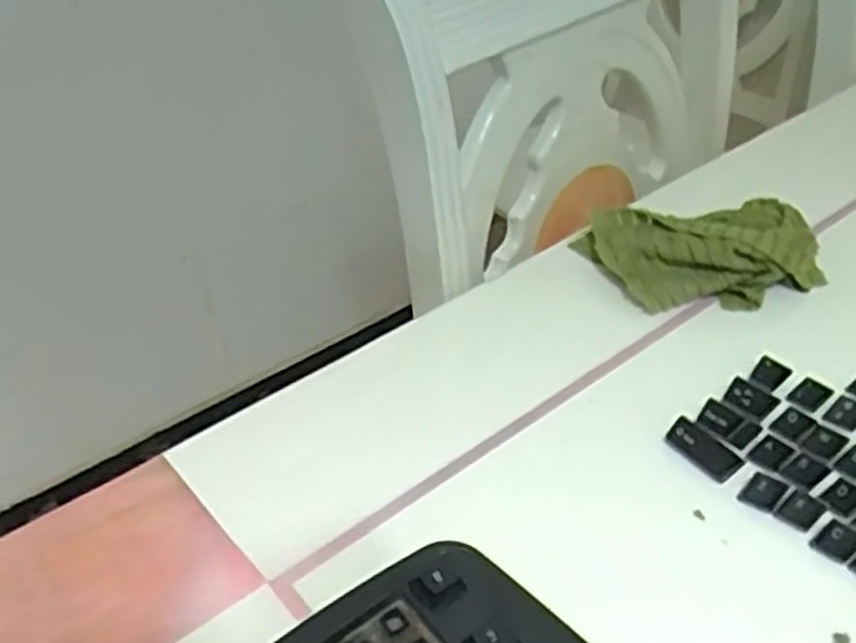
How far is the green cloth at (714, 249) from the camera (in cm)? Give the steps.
Endpoints: (576, 252), (816, 237)
Real span ≈ 16.8 cm
Span in the image = sqrt((816 - 576)^2 + (252 - 237)^2) = 240 px
Focal length ≈ 830 px
Depth = focal length * real span / span in the image = 830 * 16.8 / 240 = 58.1 cm
